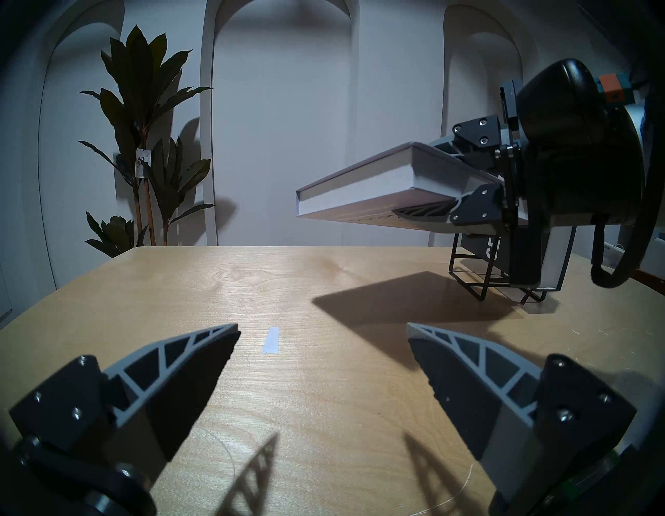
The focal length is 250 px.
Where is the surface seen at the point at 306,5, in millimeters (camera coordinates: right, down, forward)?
(-114, -1447, 1217)

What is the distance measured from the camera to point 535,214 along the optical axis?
0.13 meters

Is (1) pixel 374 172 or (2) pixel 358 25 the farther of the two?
(2) pixel 358 25

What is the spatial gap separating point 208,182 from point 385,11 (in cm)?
134.4

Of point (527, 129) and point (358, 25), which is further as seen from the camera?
point (358, 25)

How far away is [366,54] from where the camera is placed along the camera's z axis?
1.19 metres

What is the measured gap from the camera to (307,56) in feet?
4.30

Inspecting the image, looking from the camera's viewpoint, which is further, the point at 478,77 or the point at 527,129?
the point at 478,77

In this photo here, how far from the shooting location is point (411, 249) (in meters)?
0.60

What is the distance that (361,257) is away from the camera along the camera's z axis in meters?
0.53

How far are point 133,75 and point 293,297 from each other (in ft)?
3.70

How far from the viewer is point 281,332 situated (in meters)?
0.27

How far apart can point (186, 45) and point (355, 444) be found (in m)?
1.64

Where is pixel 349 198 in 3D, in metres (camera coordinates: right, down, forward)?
(0.020, -0.049, 0.217)

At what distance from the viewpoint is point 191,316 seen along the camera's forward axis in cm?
29.1

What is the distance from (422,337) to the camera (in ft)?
0.33

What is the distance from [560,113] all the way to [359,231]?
1.39 m
